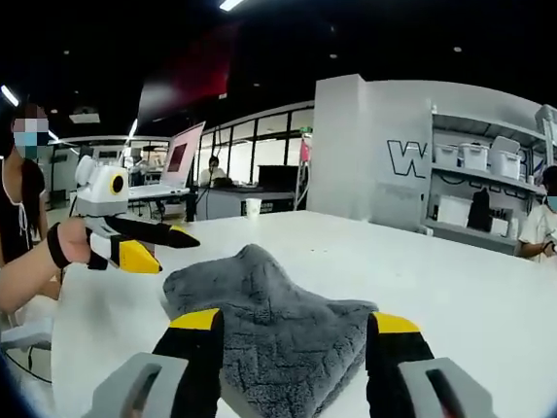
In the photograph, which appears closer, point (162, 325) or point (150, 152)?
point (162, 325)

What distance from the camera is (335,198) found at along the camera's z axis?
2618 mm

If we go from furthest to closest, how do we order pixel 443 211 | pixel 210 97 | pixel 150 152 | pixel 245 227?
pixel 150 152 > pixel 443 211 > pixel 245 227 > pixel 210 97

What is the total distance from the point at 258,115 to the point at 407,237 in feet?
14.79

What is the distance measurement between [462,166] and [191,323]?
7.662 feet

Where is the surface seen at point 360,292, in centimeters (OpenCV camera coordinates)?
(14.5, 14.7, 32.3)

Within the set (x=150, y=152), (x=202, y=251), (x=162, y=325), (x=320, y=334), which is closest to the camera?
(x=320, y=334)

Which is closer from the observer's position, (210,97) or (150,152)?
(210,97)

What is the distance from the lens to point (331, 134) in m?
2.59

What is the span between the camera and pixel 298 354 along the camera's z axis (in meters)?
0.13

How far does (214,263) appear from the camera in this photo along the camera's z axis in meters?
0.28

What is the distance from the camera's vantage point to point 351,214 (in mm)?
2505

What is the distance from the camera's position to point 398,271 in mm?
404

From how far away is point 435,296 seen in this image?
280mm

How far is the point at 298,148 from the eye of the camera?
3.77 metres

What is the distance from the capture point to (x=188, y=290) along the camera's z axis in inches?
8.23

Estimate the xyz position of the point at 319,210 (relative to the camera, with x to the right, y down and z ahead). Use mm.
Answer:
(559, 19, 2778)

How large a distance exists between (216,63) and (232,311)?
2.271ft

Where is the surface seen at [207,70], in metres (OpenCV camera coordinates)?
(-0.242, -0.465, 0.543)

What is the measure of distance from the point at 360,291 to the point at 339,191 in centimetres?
237.8

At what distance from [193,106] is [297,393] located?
0.75 meters

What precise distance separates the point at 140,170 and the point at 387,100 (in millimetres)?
5209

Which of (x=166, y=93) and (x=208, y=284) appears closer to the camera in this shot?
(x=208, y=284)
